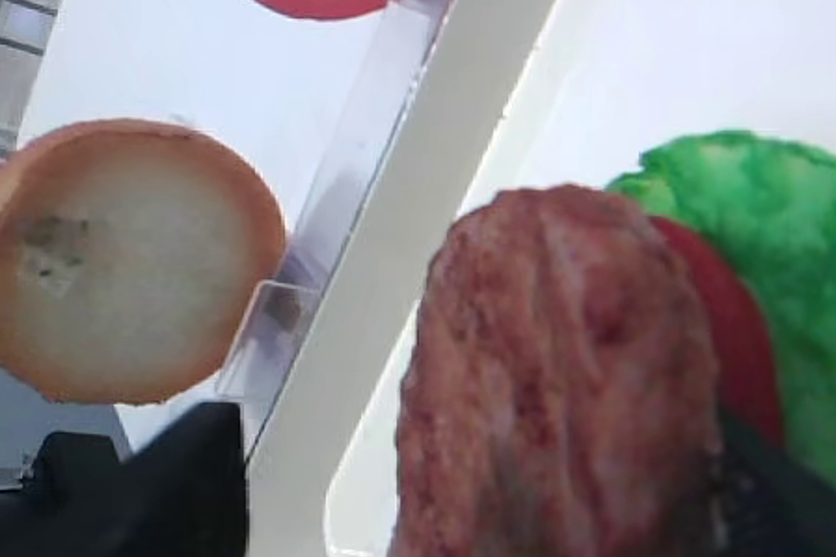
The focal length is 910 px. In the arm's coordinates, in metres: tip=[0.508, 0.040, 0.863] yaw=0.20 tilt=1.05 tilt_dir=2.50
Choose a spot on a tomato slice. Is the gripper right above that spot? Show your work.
Tomato slice: pixel (747, 384)
Spot straight below the gripper: (750, 490)
Gap right in the picture ≈ 0.020 m
Gap up in the picture ≈ 0.012 m
Picture right, in the arm's axes = (cos(yaw), sin(yaw)) = (cos(0.20), sin(0.20)) = (0.980, 0.199)
Picture up, in the arm's axes = (-sin(yaw), cos(yaw)) = (-0.199, 0.980)
Move = gap right * picture right + gap up * picture up = 0.020 * (0.980, 0.199) + 0.012 * (-0.199, 0.980) = (0.017, 0.016) m
Goal = tip + move = (0.508, 0.040) + (0.017, 0.016) = (0.525, 0.056) m
Length of the move = sqrt(0.017^2 + 0.016^2) = 0.023 m
Lined up (within 0.02 m)? 0.023 >= 0.02, so no
